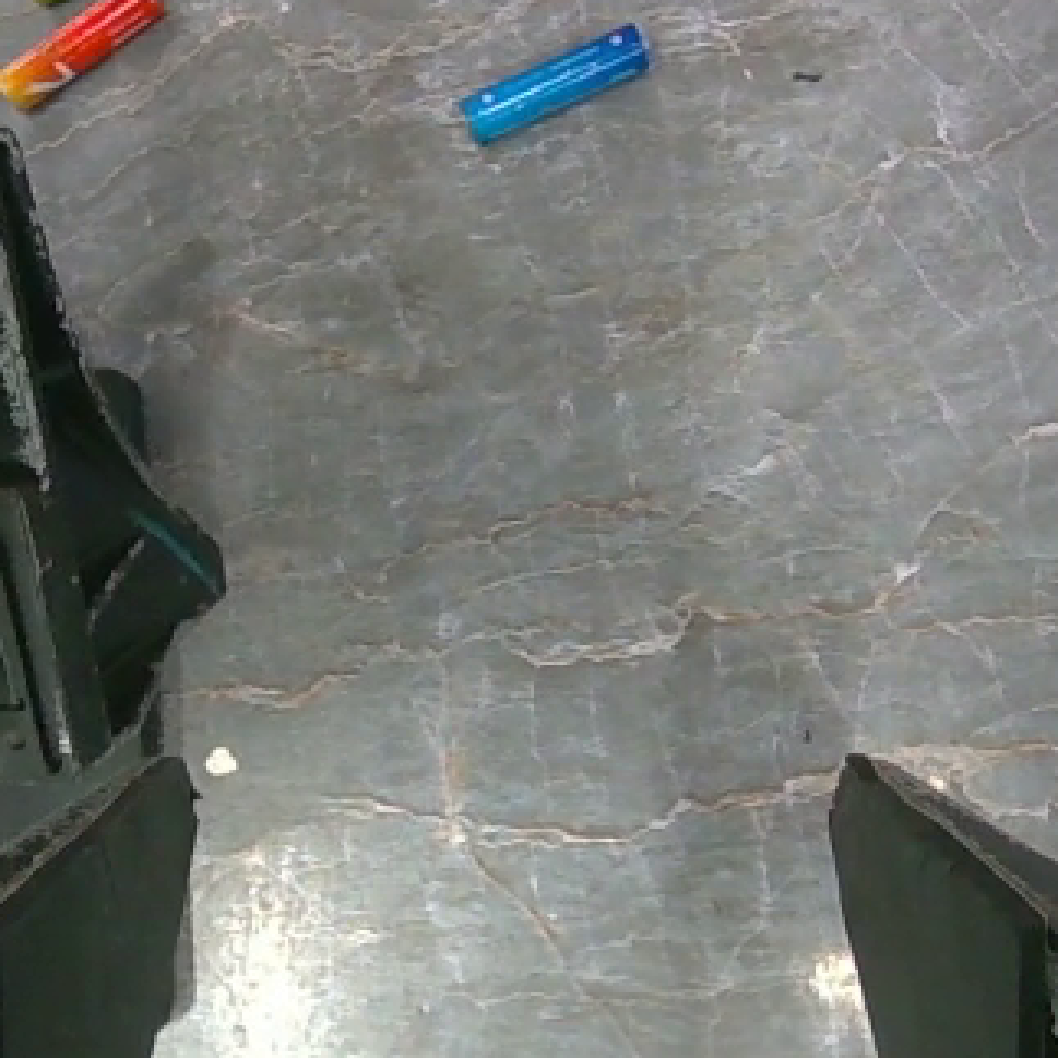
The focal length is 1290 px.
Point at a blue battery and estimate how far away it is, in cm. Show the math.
Location: (499, 109)
Edges: (469, 123), (646, 44)
Span in the image = √((646 - 469)² + (123 - 44)²) = 194 px
Physical span ≈ 4.3 cm
Distance from the camera = focal length × physical span / span in the image = 1290 × 4.3 / 194 = 28.6 cm
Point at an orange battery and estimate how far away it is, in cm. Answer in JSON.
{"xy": [126, 8], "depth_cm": 29.9}
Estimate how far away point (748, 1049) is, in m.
0.27
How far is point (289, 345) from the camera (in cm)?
29.7
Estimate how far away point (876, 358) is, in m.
0.28
